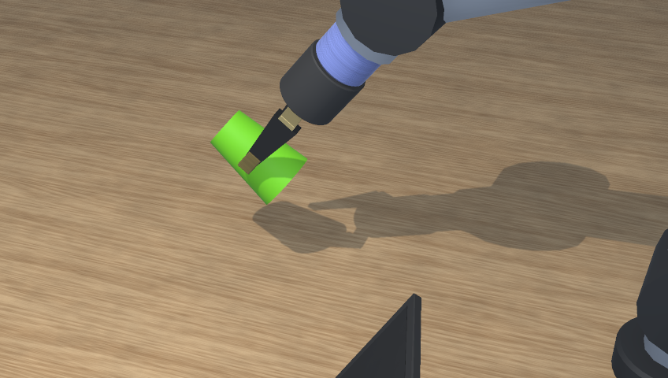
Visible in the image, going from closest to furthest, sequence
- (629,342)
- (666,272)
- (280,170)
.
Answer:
(666,272), (629,342), (280,170)

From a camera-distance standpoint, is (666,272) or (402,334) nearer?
(402,334)

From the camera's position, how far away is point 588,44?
5.977 feet

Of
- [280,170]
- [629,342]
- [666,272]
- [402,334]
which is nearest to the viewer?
[402,334]

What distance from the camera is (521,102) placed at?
1586 millimetres

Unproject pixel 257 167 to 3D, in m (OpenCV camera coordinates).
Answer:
(-0.086, -0.024, 1.087)

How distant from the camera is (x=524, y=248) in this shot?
1208 millimetres

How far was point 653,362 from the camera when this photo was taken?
96.8cm

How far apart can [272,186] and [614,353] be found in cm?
41.0

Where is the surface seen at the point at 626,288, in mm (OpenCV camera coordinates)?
(345, 118, 1138)

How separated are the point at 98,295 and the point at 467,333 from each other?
1.378 feet

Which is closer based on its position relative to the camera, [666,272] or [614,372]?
[666,272]

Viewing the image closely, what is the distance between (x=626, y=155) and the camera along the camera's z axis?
143.2 centimetres

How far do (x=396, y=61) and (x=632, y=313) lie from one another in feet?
2.505

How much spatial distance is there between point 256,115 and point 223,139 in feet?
1.433

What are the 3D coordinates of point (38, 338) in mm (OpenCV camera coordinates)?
(-316, 160, 1034)

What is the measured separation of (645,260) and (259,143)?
506 mm

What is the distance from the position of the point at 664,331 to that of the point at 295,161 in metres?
0.433

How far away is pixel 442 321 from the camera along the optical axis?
3.527 ft

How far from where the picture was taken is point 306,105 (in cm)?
101.7

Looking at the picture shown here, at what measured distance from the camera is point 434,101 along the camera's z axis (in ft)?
5.187

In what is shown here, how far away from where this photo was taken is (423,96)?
5.246 feet
